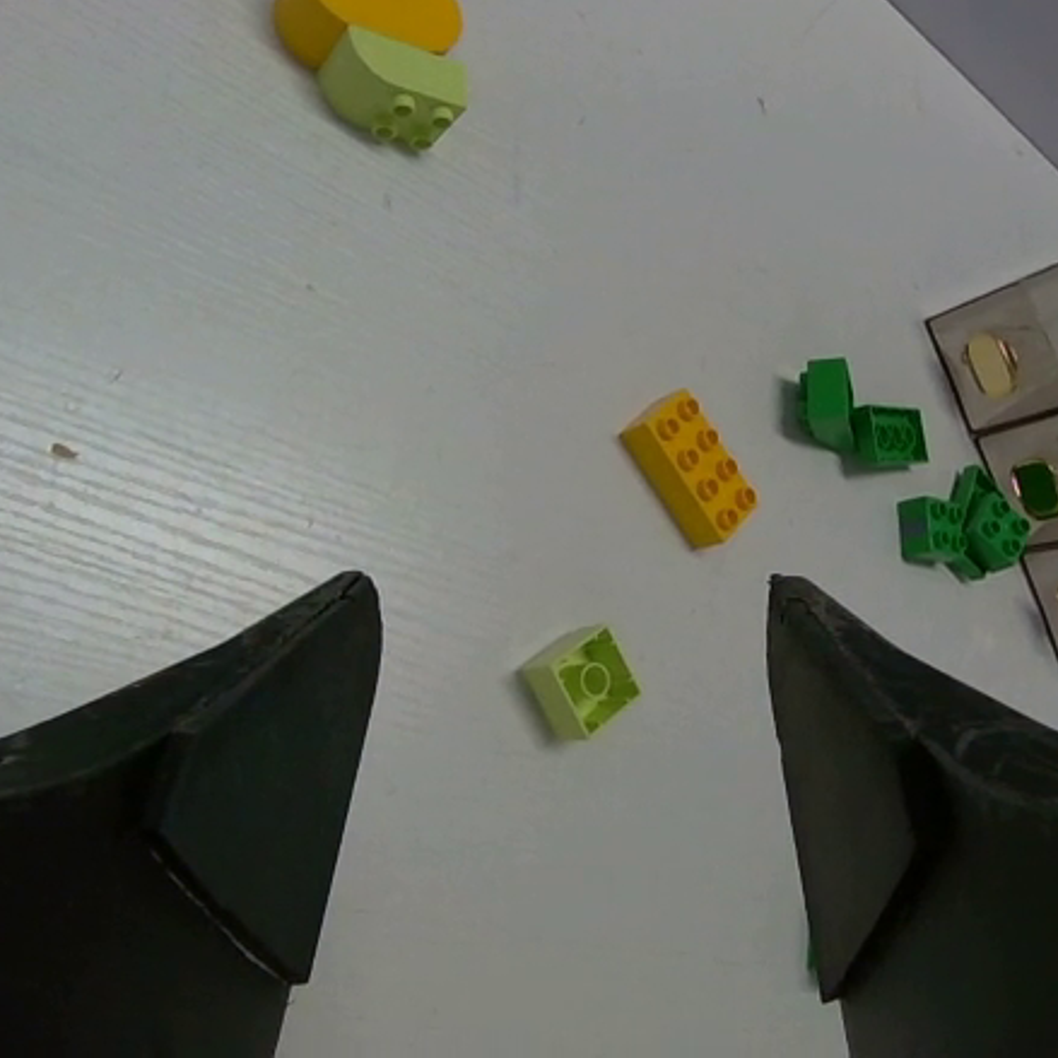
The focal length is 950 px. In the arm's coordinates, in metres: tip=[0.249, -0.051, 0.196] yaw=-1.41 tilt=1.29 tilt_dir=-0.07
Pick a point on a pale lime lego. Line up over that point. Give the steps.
Pale lime lego: at (579, 678)
Where the gripper would land: (205, 692)
Offset right in the picture ≈ 0.126 m
Offset up in the picture ≈ 0.013 m
Picture right, in the arm's axes = (cos(yaw), sin(yaw)) = (cos(-1.41), sin(-1.41)) = (0.160, -0.987)
Picture up, in the arm's axes = (-sin(yaw), cos(yaw)) = (0.987, 0.160)
Move = offset right · picture right + offset up · picture up = 0.126 · (0.160, -0.987) + 0.013 · (0.987, 0.160) = (0.033, -0.122) m
Goal = tip + move = (0.249, -0.051) + (0.033, -0.122) = (0.282, -0.173) m
Length of the move = √(0.033² + (-0.122)²) = 0.126 m
Already lined up (within 0.02 m)? 0.126 ≥ 0.02, so no
